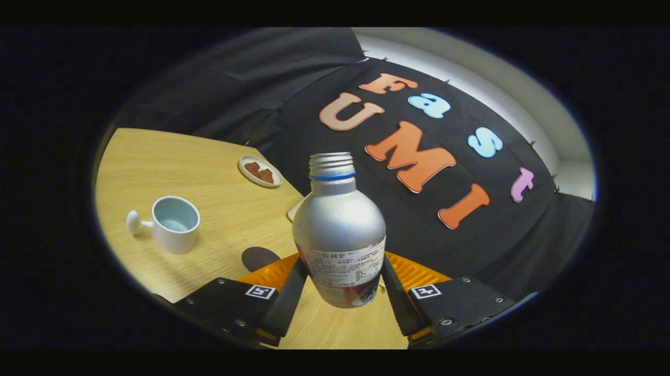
Is the bottle at (340, 230) set back farther from the camera than the small dish at (260, 171)? Write 1 for yes and 0 for no.
0
Is the point at (203, 248) set back farther from the camera than the table at (208, 178)? Write 1 for yes and 0 for no.
0
Is the point at (405, 277) set back farther from the camera than the point at (439, 214)? Write 1 for yes and 0 for no.
0
